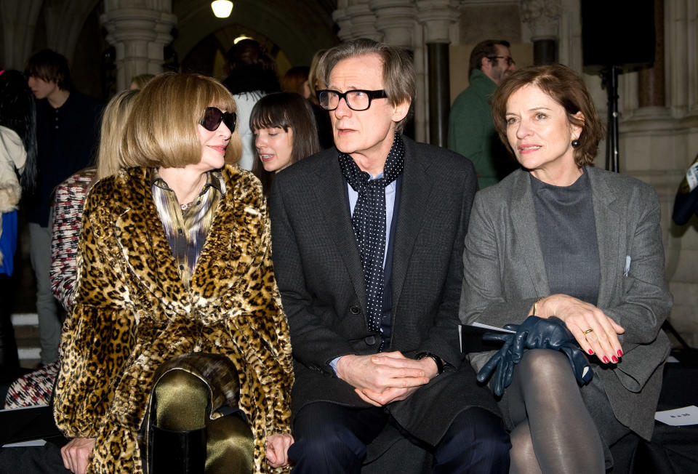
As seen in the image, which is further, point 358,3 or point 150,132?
point 358,3

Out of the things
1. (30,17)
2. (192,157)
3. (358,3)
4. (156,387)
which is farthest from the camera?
(30,17)

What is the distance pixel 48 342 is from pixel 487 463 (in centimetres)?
397

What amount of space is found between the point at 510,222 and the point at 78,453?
176 cm

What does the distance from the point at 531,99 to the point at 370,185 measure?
702 millimetres

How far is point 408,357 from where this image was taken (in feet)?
9.41

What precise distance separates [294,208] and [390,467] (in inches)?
41.5

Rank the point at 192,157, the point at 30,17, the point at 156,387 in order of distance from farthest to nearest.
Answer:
1. the point at 30,17
2. the point at 192,157
3. the point at 156,387

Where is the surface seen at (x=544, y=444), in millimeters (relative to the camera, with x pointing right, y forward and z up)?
(598, 2305, -634)

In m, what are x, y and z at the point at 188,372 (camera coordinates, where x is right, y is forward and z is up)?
(-0.49, 2.31, -0.41)

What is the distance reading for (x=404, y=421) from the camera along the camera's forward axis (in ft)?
8.69

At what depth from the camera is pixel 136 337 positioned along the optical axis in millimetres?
2650

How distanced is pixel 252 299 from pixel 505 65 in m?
3.71

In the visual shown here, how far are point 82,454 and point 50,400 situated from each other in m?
0.50

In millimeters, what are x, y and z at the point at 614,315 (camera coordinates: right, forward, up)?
(944, 2680, -280)

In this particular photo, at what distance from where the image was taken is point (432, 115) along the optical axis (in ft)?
28.1

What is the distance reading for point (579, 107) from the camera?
291cm

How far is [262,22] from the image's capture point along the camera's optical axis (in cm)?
1981

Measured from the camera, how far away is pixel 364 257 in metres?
2.96

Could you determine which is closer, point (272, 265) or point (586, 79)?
point (272, 265)

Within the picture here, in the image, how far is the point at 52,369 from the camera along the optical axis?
10.7ft

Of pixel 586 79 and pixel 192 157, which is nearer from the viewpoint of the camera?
pixel 192 157

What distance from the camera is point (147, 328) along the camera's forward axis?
2.64 m
